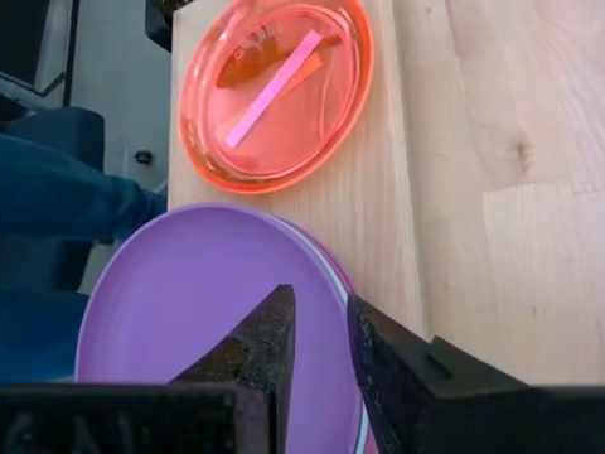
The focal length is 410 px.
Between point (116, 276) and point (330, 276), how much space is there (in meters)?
0.153

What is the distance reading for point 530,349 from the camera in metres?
0.238

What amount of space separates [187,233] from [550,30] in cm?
25.9

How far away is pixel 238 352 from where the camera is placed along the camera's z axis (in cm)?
6.8

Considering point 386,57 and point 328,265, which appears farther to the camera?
point 386,57

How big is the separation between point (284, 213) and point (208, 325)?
0.090 metres

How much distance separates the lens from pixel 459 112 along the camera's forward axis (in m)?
0.278

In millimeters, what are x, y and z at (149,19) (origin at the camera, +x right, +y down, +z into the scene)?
(-145, -196, 376)

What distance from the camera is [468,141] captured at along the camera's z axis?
0.272 metres

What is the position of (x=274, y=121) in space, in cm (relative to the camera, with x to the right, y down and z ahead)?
(-2.1, -7.5, 29.1)

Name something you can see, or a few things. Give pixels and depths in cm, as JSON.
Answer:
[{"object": "translucent orange-red plate", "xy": [276, 91], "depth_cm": 29.3}, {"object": "purple plate", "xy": [199, 317], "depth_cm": 26.7}]

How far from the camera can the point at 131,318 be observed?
27.1cm

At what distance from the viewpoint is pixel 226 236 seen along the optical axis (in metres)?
0.255

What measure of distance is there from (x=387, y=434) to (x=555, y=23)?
0.921ft

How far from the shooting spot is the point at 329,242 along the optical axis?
10.11 inches

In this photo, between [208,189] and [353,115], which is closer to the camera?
[353,115]

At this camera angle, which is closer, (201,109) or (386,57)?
(386,57)

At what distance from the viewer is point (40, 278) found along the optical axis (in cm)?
81.3
